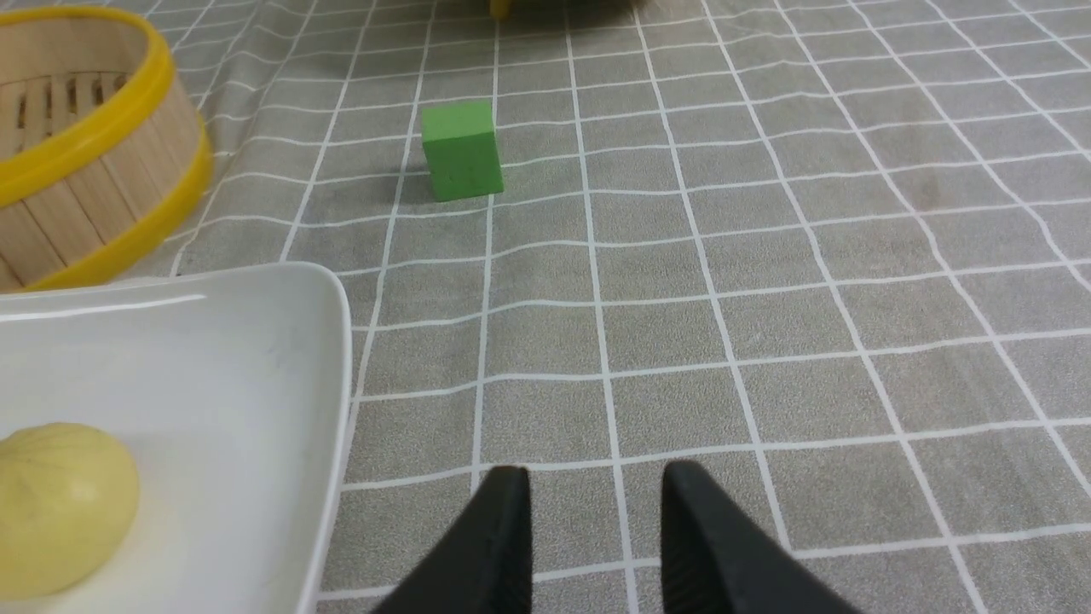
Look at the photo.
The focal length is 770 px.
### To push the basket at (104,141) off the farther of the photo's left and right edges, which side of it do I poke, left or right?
Left.

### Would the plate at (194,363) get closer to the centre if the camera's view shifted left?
Yes.

